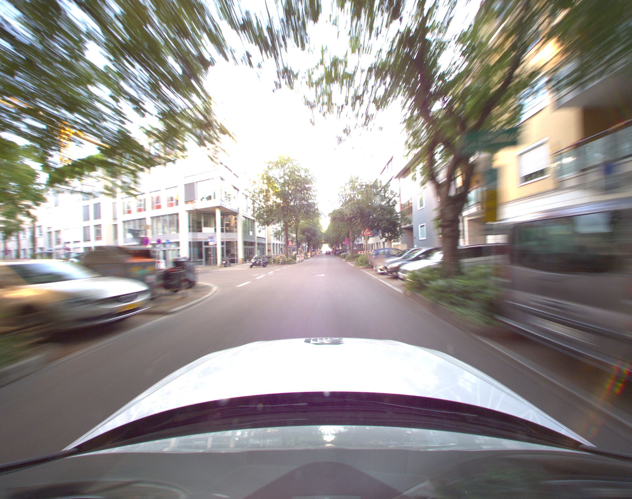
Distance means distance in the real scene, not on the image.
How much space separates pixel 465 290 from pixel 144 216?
36.2 meters

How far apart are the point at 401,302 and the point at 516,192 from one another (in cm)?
943

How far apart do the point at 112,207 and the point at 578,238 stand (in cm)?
4709

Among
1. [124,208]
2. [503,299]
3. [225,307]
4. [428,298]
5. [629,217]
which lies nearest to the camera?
[629,217]

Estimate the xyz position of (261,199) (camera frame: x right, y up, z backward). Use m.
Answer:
(-7.01, 5.67, -28.08)

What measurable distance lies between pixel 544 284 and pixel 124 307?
7070 millimetres

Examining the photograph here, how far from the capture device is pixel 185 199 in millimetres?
27538

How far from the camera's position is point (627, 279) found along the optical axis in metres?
2.10

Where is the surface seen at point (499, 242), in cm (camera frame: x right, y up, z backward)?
(272, 8, -359)

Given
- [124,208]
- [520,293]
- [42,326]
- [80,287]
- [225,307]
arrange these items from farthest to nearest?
[124,208], [225,307], [80,287], [42,326], [520,293]

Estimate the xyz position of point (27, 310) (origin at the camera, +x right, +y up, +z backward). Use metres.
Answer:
(-5.35, -1.13, -4.32)

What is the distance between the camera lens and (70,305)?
4.24m

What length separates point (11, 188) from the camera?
6.80 metres

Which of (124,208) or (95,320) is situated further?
(124,208)

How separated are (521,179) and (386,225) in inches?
323

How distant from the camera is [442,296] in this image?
582 cm

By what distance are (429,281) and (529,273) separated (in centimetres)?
411

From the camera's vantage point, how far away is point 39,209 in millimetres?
20191

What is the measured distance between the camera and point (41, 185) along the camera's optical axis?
638cm

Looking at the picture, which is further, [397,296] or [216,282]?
[216,282]

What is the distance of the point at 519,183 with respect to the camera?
36.8 ft

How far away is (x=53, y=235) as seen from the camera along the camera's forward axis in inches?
1600
